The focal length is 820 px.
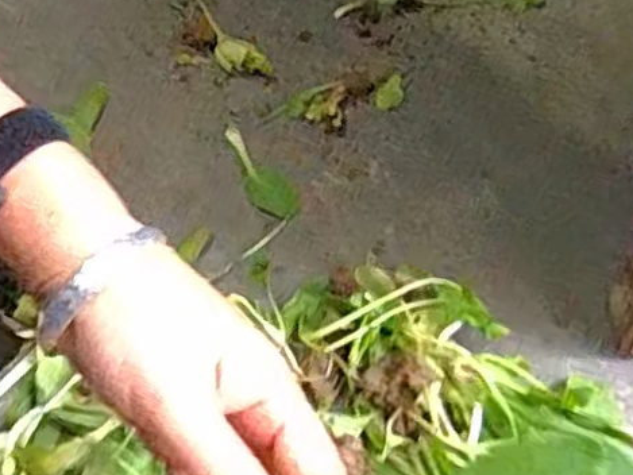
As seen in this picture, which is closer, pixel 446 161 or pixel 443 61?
pixel 446 161

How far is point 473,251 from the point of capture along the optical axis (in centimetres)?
63.4

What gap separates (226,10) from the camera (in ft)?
2.703

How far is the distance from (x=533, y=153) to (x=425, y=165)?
0.090 m

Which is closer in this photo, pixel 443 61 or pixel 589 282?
pixel 589 282

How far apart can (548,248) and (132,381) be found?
0.413 meters

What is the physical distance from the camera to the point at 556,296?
0.607m

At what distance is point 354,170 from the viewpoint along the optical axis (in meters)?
0.687

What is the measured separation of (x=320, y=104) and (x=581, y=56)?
24.7cm

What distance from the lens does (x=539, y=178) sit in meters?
0.671

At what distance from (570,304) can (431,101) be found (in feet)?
0.744

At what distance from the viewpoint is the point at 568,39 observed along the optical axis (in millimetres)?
771

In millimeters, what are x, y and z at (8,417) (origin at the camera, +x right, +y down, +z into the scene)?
(-209, 120, 567)

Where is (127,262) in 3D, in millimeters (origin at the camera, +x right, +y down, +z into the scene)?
(-70, 9, 305)

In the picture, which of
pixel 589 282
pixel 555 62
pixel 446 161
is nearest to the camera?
pixel 589 282

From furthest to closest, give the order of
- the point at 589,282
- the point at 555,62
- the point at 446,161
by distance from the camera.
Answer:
the point at 555,62, the point at 446,161, the point at 589,282

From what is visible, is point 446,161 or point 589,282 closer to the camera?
point 589,282

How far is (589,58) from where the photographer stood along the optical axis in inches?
29.77

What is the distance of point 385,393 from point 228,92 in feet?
1.061

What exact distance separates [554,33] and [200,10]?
34.3 centimetres

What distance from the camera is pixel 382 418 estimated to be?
0.543m

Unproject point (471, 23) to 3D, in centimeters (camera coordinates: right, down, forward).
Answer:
(15.1, -20.8, 79.0)

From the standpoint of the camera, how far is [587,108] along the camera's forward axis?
72.3 centimetres
